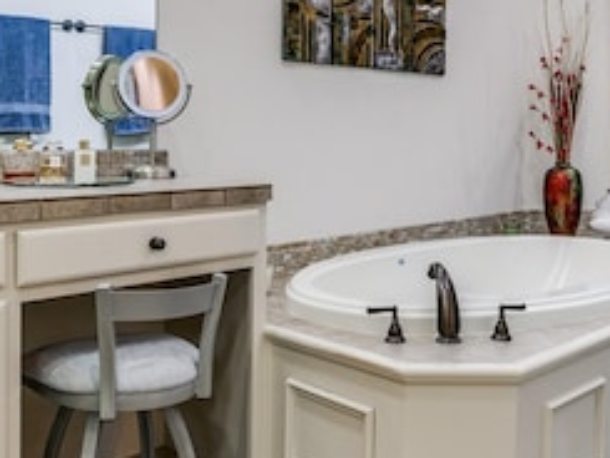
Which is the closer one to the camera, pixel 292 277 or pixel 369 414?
pixel 369 414

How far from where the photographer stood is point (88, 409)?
6.45ft

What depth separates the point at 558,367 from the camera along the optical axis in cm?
213

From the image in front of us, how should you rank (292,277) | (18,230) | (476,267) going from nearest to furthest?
(18,230)
(292,277)
(476,267)

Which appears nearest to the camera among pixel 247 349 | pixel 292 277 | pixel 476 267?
pixel 247 349

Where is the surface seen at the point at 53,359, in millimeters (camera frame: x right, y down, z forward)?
(-620, 313, 2049)

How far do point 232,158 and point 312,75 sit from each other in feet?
1.60

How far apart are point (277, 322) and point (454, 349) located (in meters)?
0.55

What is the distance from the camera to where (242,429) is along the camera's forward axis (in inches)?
96.0

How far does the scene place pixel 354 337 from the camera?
2.25m

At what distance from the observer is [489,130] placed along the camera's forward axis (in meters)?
3.76

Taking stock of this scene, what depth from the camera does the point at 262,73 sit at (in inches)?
110

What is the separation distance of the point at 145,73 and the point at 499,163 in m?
2.05

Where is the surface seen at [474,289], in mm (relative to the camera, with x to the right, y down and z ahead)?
(715, 244, 3362)

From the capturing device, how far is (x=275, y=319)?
2.43 metres

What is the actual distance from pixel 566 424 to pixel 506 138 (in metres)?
1.95

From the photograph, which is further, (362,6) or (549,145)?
(549,145)

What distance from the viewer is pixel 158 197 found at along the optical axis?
2040mm

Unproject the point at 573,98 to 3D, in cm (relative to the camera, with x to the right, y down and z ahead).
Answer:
(134, -65, 384)

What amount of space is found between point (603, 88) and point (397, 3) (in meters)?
1.33

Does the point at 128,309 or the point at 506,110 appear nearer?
the point at 128,309

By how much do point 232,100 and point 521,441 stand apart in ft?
4.65

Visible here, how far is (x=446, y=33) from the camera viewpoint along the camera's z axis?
11.4 ft
